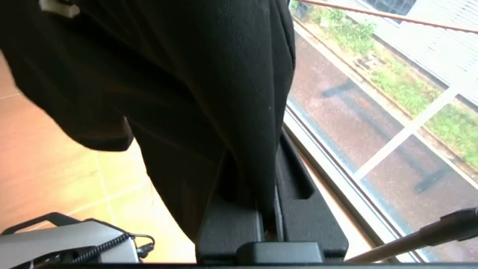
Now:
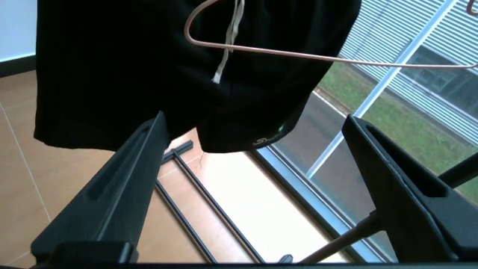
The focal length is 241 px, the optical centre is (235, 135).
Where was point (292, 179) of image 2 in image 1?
[337, 178]
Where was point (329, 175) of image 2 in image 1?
[381, 179]
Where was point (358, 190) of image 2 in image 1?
[414, 200]
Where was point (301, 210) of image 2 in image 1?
[344, 212]
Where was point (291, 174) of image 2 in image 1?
[337, 173]
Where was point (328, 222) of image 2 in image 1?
[375, 229]
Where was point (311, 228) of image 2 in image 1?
[354, 232]
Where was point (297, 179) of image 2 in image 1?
[343, 179]
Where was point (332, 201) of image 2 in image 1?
[381, 207]
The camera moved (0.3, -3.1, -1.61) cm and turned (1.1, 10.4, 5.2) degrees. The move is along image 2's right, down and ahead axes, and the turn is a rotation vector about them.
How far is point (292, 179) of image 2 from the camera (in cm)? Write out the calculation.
In image 1: (337, 178)
Lens distortion: small
Without the rotation = (337, 178) rotated by (-1.1, -10.4, -5.2) degrees = (292, 173)
Shift in y = 173 − 179 = -6 px, too small to triangulate
Depth ≈ 121.6 cm
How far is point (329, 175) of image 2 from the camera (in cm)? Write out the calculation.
In image 1: (381, 179)
Lens distortion: small
Without the rotation = (381, 179) rotated by (-1.1, -10.4, -5.2) degrees = (330, 169)
Shift in y = 169 − 175 = -6 px, too small to triangulate
Depth ≈ 122.4 cm
